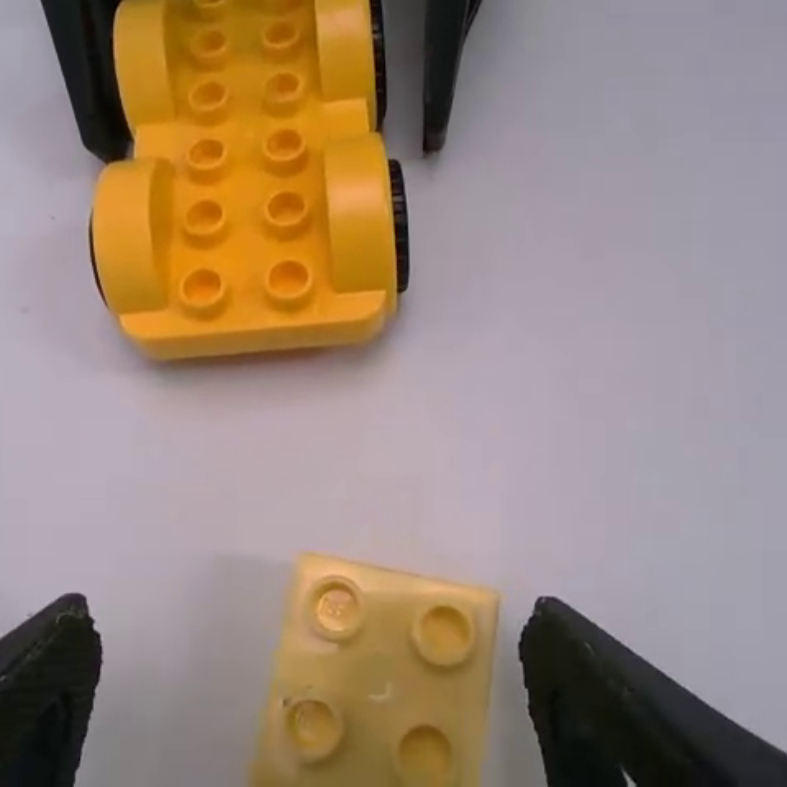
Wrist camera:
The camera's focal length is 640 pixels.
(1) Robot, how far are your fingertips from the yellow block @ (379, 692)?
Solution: 13 millimetres
